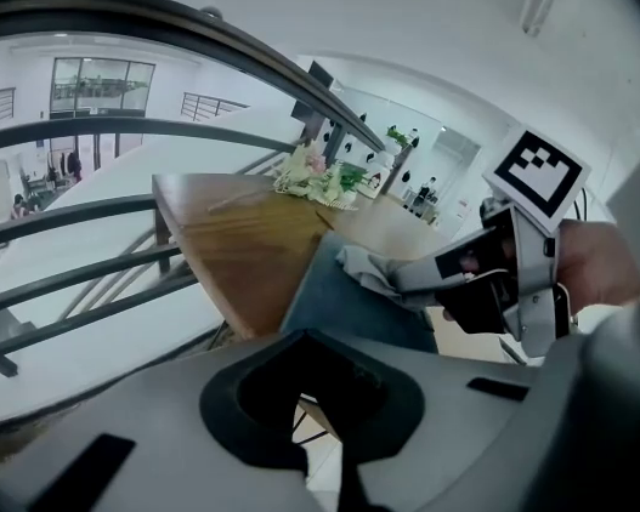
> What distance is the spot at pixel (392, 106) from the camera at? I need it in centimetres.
Roughly 316 centimetres.
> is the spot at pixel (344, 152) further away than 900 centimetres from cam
No.
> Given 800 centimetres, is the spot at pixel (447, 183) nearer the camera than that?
Yes.
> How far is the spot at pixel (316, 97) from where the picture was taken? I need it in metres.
The spot at pixel (316, 97) sits about 0.46 metres away.
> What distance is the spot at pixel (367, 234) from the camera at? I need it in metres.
Approximately 0.34 metres.
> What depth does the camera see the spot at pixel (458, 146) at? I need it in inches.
That's 118 inches.
